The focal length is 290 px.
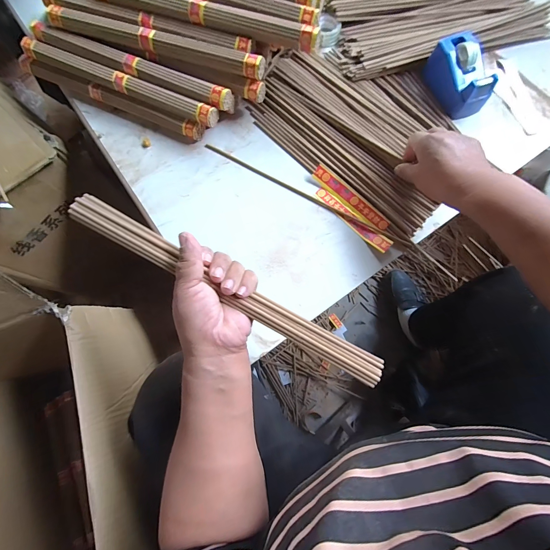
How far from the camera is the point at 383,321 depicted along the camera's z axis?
0.775 metres

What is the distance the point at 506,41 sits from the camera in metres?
0.456

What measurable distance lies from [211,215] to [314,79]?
0.872 ft

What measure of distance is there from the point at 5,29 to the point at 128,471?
2.990ft

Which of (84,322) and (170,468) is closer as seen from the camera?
(170,468)

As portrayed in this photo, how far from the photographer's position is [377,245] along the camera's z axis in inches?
14.87

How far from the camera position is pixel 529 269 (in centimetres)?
27.2

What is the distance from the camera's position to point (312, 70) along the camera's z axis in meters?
0.449

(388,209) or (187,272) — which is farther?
(388,209)

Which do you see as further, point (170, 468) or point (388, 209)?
point (388, 209)

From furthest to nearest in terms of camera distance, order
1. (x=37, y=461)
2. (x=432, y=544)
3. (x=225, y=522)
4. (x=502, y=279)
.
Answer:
(x=37, y=461) > (x=502, y=279) > (x=225, y=522) > (x=432, y=544)

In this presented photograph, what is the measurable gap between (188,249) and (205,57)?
31.3 centimetres

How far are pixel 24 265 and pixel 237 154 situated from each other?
0.500 meters

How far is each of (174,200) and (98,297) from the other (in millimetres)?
524

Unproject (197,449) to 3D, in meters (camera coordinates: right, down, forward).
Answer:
(-0.066, 0.150, 0.250)

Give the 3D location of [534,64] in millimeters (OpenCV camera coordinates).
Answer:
(400, -324, 448)

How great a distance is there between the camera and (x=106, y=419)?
0.373m

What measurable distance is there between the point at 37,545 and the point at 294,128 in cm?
87.0

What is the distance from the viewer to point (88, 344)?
1.276 ft

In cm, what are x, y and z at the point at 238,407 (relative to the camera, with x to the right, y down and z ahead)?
(-3.3, 12.0, 26.5)

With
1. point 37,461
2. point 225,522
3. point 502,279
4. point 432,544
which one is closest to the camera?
point 432,544

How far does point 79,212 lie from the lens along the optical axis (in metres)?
0.268

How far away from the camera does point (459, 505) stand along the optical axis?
181 mm
